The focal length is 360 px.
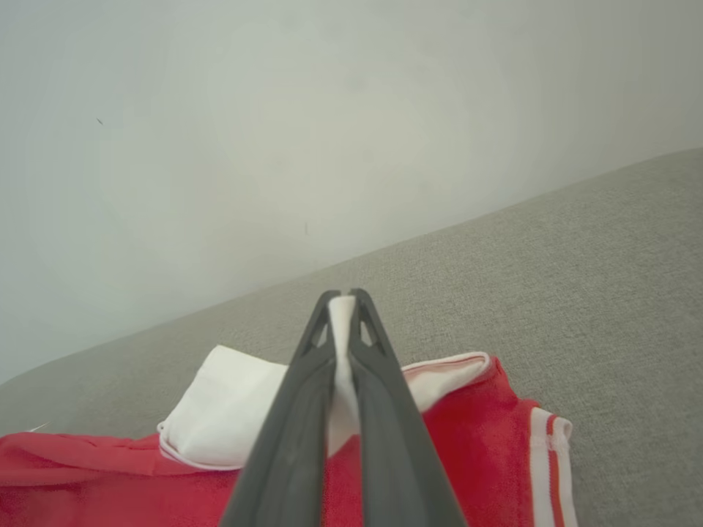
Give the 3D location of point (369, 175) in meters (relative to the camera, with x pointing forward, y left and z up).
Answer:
(0.489, -0.025, 0.117)

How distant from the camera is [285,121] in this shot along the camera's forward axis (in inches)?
18.40

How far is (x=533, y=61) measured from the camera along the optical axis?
1.360ft

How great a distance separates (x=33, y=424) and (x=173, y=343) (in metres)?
0.158

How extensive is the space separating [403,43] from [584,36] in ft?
0.650

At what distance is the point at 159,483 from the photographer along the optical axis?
0.684 ft

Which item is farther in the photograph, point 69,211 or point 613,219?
point 69,211

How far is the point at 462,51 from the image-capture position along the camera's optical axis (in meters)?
0.417

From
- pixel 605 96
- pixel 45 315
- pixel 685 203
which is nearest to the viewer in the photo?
pixel 685 203

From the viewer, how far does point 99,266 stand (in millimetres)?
592

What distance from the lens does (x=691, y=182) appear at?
0.279 meters

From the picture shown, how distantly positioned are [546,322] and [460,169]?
0.313 m

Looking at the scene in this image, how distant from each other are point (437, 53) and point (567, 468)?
0.429 m

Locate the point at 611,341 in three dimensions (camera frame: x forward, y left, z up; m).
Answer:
(0.178, -0.135, -0.040)

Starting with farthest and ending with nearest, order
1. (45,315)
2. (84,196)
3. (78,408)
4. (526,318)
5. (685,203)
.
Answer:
(45,315) > (84,196) > (78,408) > (685,203) > (526,318)

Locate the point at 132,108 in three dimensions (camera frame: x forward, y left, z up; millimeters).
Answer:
(476, 280, 198)

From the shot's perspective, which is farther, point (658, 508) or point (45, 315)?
point (45, 315)

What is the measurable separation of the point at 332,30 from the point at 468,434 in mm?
433

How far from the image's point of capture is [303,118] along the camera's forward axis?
465mm

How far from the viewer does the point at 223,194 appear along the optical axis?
51.9cm

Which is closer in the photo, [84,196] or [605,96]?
[605,96]

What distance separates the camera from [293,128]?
47.1 centimetres

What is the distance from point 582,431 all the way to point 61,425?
0.415 meters
